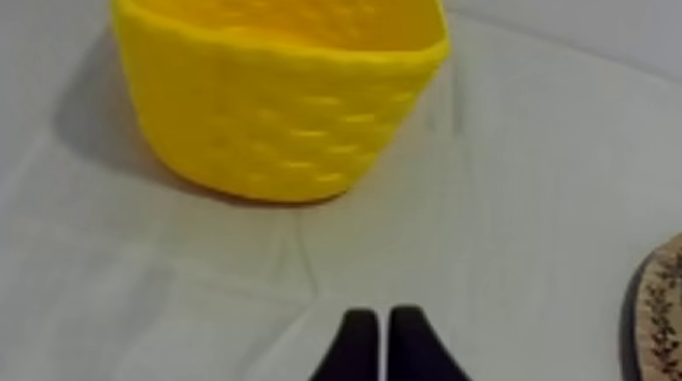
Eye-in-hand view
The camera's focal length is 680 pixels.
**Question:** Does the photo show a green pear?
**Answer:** no

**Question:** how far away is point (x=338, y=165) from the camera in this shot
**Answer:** roughly 39.6 cm

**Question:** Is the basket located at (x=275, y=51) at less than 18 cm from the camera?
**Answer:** no

